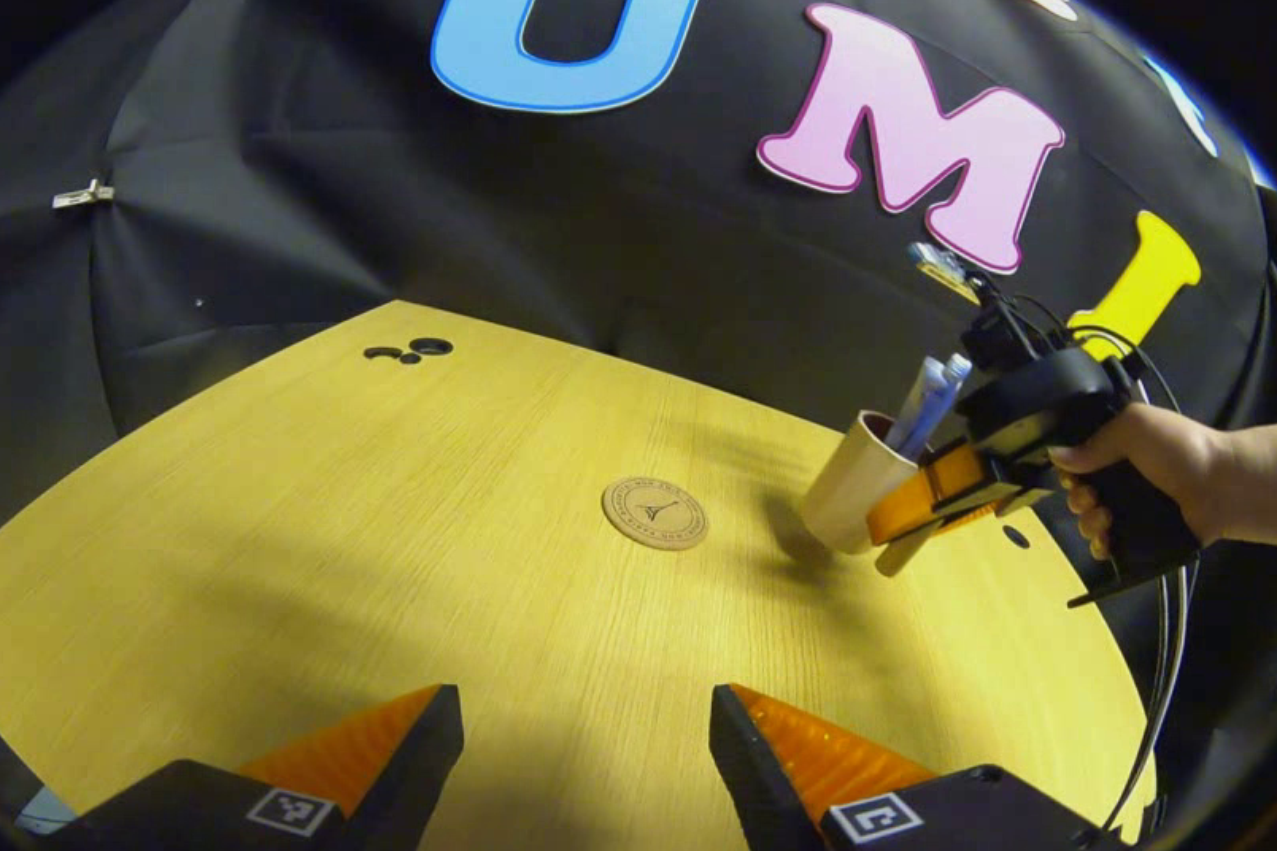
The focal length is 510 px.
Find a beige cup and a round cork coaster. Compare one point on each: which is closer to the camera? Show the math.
Beige cup: at (868, 470), depth ≈ 32.7 cm
Round cork coaster: at (655, 513), depth ≈ 41.7 cm
Compare the depths: 32.7 < 41.7
Closer: beige cup
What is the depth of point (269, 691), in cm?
20.2
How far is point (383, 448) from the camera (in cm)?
39.6
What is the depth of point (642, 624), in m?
0.317
